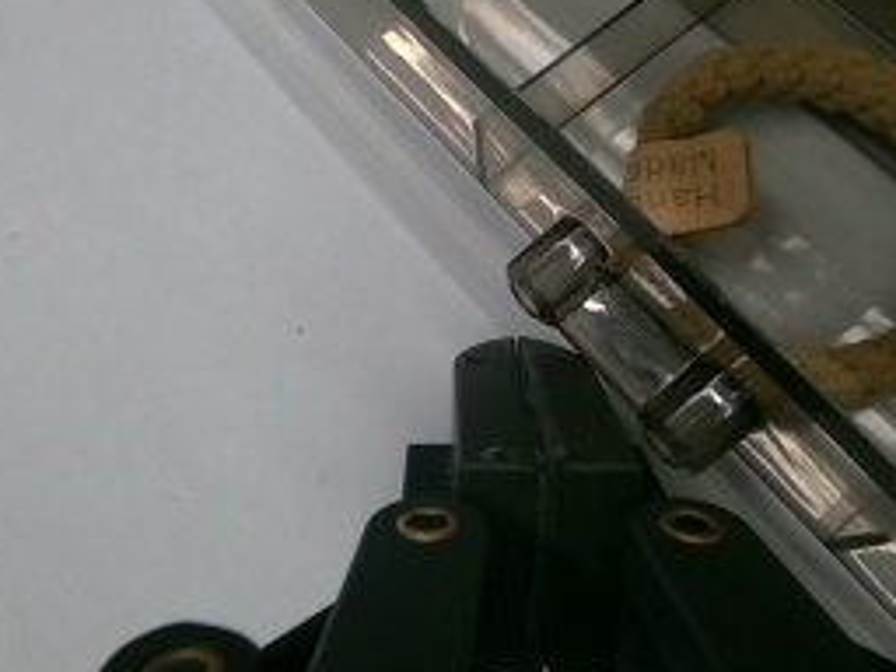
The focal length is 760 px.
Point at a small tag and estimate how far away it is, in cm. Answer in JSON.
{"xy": [687, 173], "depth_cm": 9.3}
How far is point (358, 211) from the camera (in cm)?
12.7
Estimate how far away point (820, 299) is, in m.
0.112
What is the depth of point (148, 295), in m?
0.127
